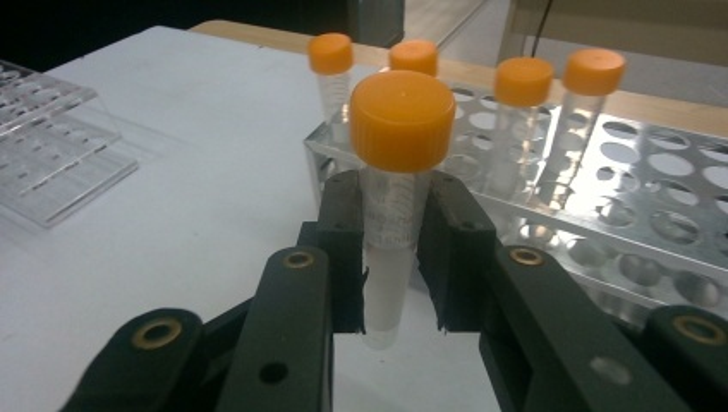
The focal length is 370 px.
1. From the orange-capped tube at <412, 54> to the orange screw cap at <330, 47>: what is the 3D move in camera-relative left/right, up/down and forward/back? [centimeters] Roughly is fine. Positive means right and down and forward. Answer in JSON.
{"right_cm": -4, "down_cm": -1, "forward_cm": 1}
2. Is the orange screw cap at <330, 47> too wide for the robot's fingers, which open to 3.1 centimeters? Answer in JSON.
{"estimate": false}
